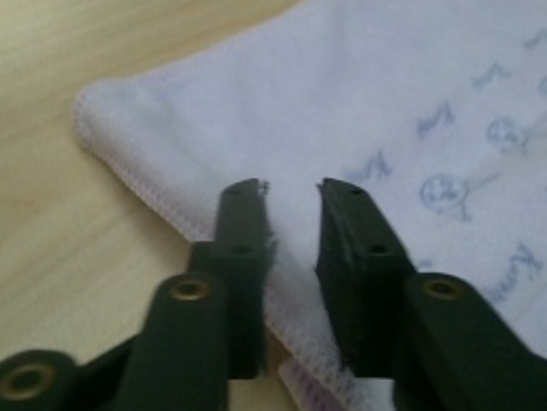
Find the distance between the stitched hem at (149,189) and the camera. Roughly 0.122 metres.
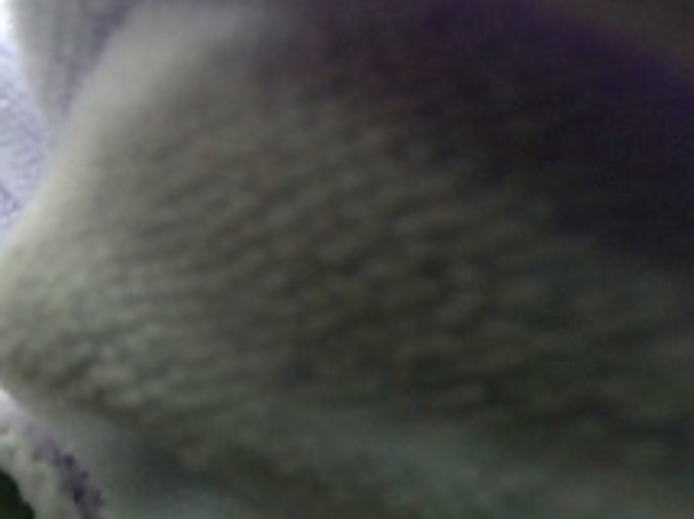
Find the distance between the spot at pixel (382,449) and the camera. Roughly 0.059 metres.
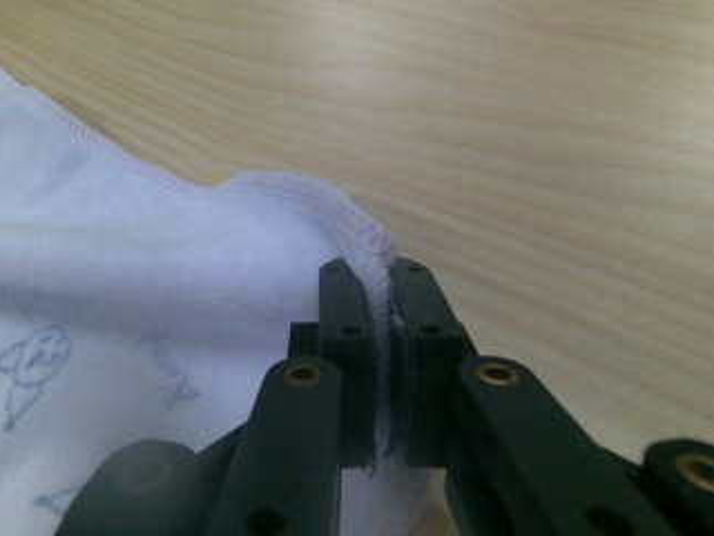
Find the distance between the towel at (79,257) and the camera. Roughly 0.138 metres.
